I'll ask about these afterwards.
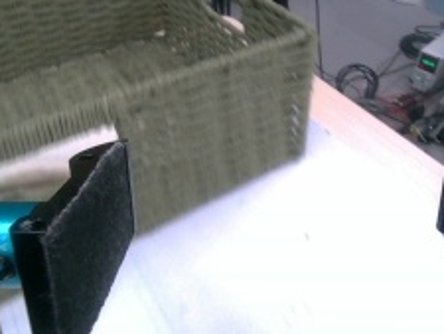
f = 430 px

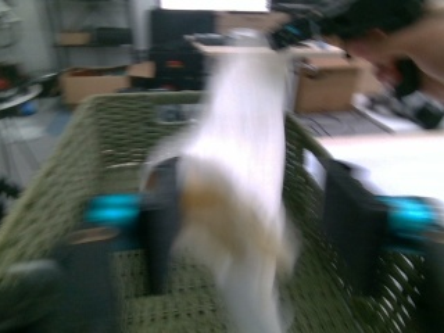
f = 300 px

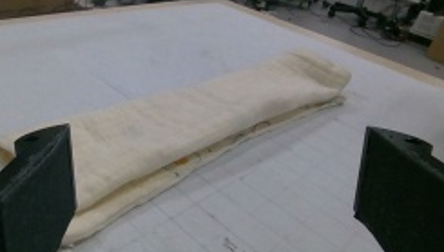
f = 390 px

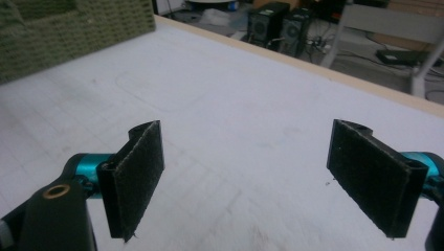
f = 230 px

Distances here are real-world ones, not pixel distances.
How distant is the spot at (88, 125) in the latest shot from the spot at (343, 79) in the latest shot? Estimated: 15.7 inches.
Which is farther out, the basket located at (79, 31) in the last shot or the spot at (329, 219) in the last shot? My answer is the basket located at (79, 31) in the last shot.
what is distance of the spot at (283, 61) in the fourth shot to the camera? Depth: 16.9 inches.
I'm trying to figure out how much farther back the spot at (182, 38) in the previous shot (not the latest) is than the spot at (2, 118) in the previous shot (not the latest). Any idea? My estimate is 8.0 inches.
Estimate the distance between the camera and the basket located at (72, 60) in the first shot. It's 19.2 inches away.
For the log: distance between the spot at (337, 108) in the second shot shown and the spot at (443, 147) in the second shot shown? approx 83.5 inches
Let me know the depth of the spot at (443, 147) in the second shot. It's roughly 23.0 inches from the lens.
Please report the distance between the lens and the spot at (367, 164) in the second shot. Roughly 20.3 inches from the viewpoint.
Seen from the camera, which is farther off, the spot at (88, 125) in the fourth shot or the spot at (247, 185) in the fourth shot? Farther: the spot at (88, 125) in the fourth shot
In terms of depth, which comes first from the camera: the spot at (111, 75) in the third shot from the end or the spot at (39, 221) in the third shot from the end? Closer: the spot at (39, 221) in the third shot from the end
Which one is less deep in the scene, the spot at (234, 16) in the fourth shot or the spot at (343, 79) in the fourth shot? The spot at (343, 79) in the fourth shot is closer to the camera.
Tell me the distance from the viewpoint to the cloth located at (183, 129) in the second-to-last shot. I'd say 9.8 inches.
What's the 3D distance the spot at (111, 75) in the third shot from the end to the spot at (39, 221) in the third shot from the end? Roughly 94.8 inches.
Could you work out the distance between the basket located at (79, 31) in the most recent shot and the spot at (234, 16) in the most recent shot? They're about 97.5 inches apart.
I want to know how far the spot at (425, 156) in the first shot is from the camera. The spot at (425, 156) in the first shot sits about 15.3 inches away.
